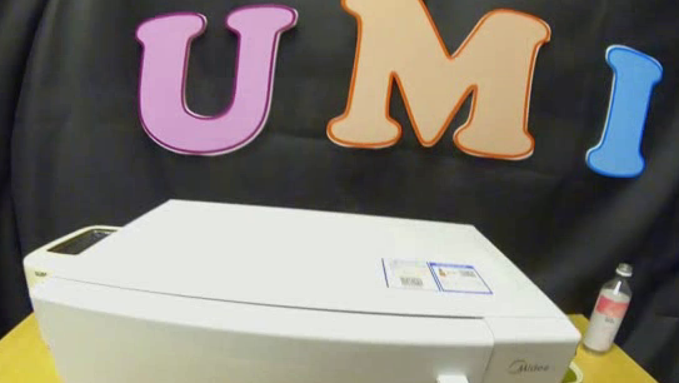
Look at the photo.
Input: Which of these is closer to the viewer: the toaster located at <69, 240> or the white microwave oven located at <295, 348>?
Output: white microwave oven
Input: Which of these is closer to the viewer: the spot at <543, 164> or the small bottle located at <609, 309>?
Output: small bottle located at <609, 309>
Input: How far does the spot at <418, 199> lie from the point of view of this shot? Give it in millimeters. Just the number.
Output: 623
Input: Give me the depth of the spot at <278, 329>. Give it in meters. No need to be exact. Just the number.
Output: 0.21
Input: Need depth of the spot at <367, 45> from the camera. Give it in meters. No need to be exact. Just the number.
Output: 0.58
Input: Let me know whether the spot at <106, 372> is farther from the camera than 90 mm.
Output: yes
